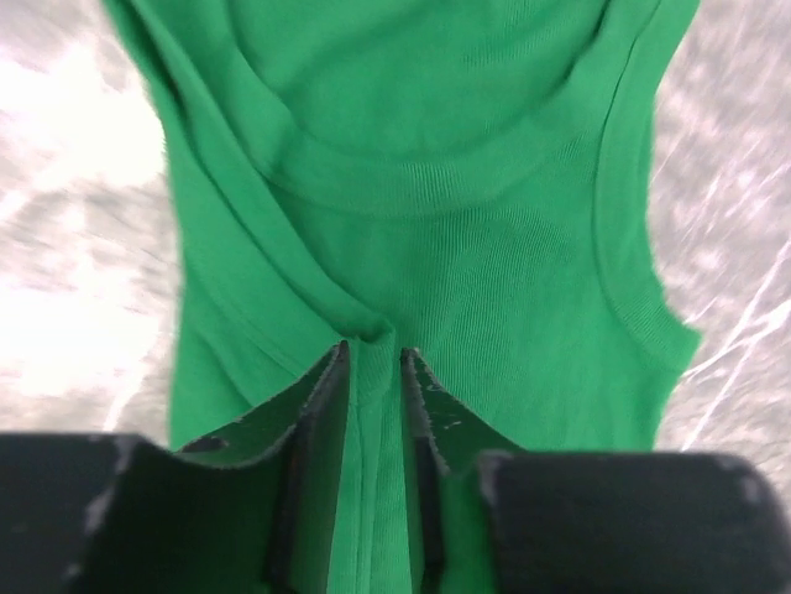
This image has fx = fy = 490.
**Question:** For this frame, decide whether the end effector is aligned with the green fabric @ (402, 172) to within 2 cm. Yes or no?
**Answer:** Yes

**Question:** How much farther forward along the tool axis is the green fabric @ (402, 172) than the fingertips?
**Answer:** Approximately 0.088 m

